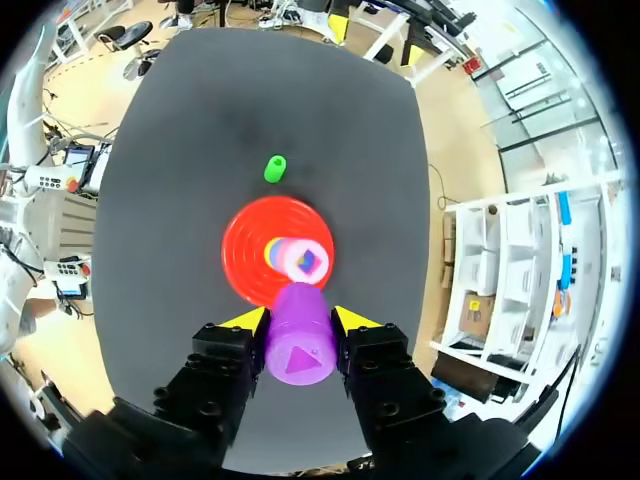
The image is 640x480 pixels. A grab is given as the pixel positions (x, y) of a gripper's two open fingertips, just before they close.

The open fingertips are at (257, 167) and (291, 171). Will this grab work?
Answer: Yes

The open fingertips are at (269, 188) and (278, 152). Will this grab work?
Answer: Yes

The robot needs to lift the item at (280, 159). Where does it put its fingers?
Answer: [[260, 165], [288, 175]]

